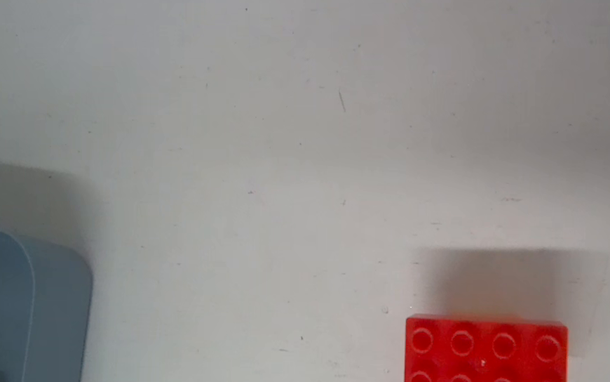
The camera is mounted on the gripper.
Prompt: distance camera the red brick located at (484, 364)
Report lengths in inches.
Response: Around 6.7 inches.

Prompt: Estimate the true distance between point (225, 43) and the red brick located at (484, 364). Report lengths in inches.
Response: approx 8.1 inches

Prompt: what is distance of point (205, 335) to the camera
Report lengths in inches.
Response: Point (205, 335) sits about 10.2 inches away.

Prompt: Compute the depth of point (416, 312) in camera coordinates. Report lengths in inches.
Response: About 8.7 inches from the camera.

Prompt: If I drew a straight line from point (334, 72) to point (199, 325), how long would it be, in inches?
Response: Somewhere around 5.7 inches.

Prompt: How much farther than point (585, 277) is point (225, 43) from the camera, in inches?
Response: It's 3.3 inches deeper.

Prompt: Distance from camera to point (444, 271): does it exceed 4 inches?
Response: Yes.

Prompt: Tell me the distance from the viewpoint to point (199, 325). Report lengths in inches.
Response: About 10.2 inches.

